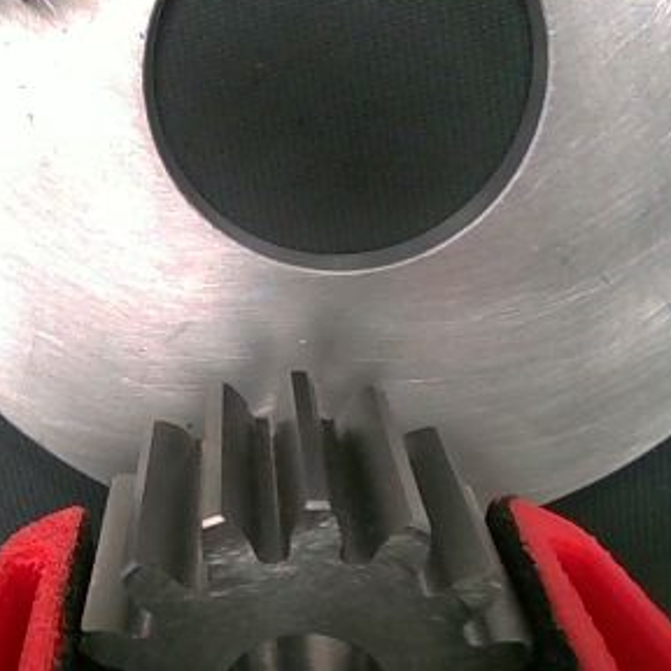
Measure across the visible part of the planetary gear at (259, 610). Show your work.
Physical span ≈ 3.9 cm
Endpoints: (88, 596), (525, 634)
Span in the image = √((525 - 88)² + (634 - 596)²) = 439 px
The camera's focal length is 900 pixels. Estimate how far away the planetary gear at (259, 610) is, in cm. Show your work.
Depth = focal length × physical span / span in the image = 900 × 3.9 / 439 = 8.0 cm
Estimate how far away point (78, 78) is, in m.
0.117
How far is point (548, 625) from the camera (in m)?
0.076
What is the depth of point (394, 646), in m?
0.079
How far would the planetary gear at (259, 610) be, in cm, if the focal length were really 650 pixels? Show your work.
Depth = focal length × physical span / span in the image = 650 × 3.9 / 439 = 5.8 cm
